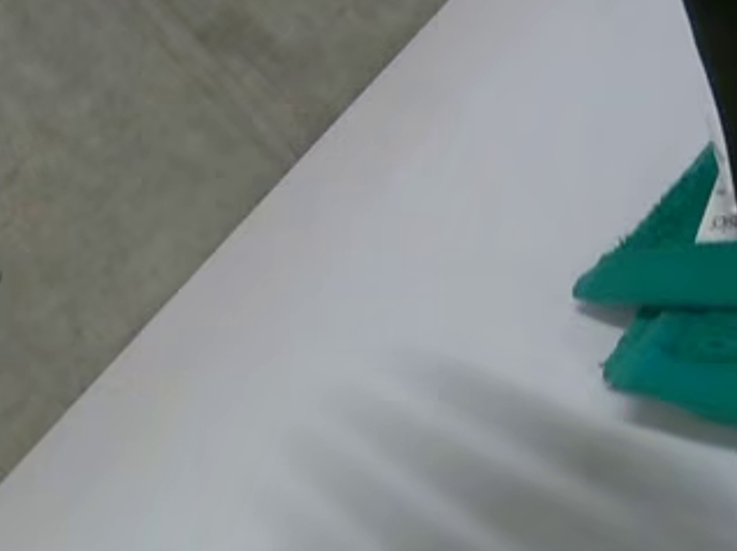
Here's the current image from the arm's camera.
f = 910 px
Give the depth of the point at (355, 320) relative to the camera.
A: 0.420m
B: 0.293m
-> A
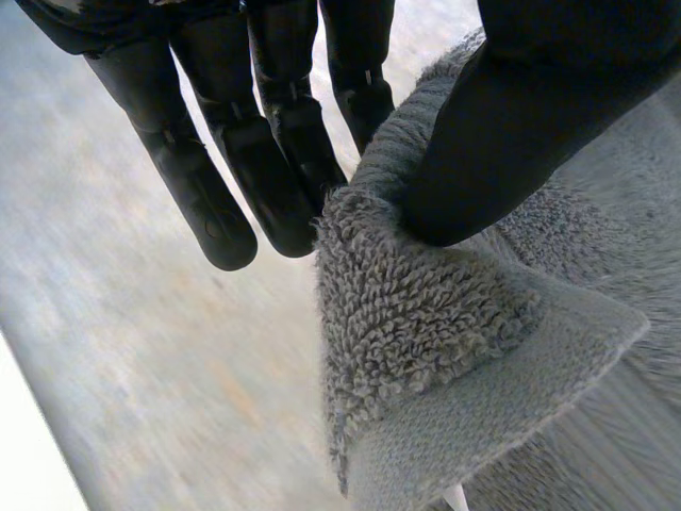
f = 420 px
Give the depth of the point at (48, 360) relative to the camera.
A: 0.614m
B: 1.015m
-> A
